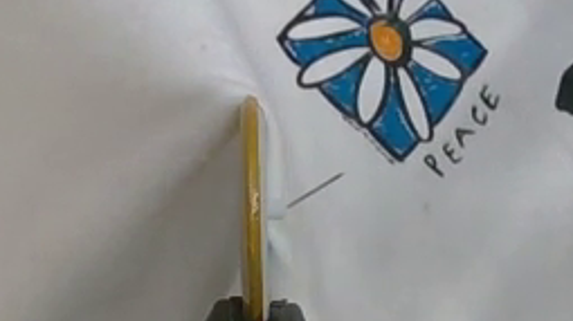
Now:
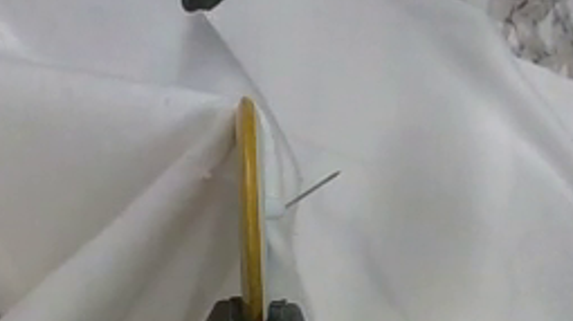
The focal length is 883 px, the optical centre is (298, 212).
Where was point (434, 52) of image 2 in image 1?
out of view
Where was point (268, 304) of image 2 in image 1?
on the gripper
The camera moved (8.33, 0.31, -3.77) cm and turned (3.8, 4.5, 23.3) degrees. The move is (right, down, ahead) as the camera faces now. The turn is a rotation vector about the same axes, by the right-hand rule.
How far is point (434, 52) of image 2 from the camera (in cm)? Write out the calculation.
Match in image 1: out of view, so can't triangulate
Estimated depth ≈ 47.2 cm
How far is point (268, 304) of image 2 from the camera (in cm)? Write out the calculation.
Match in image 1: it moves with the camera, so can't triangulate
Estimated depth ≈ 13.7 cm
